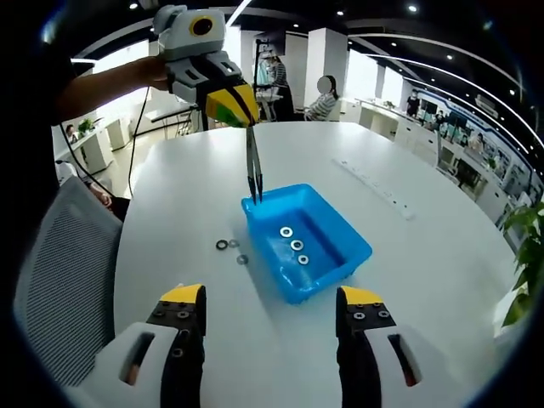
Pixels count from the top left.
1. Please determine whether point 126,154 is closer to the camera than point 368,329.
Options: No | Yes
No
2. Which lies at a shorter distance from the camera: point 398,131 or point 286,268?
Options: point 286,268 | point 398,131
point 286,268
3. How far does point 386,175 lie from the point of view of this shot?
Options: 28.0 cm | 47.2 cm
47.2 cm
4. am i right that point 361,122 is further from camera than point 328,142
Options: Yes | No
Yes
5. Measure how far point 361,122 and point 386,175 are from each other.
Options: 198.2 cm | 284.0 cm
284.0 cm
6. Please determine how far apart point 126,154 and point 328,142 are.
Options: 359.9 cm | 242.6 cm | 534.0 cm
359.9 cm
